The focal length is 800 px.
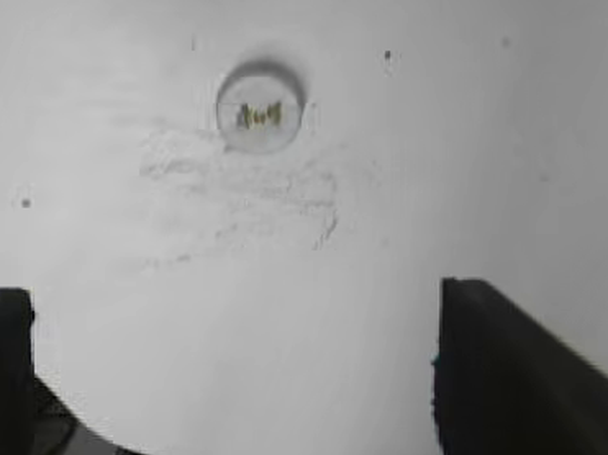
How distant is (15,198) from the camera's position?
0.928ft

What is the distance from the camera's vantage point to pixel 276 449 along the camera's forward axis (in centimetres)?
33.5

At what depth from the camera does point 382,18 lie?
259mm

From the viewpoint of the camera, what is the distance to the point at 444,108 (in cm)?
27.4

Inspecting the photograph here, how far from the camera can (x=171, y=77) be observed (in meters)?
0.265

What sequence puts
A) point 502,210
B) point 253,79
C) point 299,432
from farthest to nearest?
point 299,432
point 502,210
point 253,79

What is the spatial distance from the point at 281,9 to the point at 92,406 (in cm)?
17.5

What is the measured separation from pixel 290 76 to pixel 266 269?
0.244ft

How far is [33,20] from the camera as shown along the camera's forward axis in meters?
0.254

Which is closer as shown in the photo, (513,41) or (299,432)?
(513,41)

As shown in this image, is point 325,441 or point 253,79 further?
point 325,441

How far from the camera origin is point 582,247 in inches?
11.77

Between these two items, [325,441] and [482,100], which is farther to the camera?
[325,441]

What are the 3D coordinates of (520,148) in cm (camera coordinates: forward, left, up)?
(28.1, -7.4, 2.7)

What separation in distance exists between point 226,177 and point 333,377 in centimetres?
9.4

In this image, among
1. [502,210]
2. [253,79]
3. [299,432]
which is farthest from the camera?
[299,432]

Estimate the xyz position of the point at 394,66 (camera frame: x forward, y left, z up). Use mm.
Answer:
(266, -30, 53)

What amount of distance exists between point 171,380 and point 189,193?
8.1 centimetres

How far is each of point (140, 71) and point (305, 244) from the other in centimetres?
8.7

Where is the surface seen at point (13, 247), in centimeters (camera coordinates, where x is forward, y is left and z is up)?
(29.1, 10.7, -0.8)

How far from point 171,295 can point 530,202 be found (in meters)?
0.134

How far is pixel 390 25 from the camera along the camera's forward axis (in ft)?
0.853

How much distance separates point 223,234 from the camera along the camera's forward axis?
0.292 m
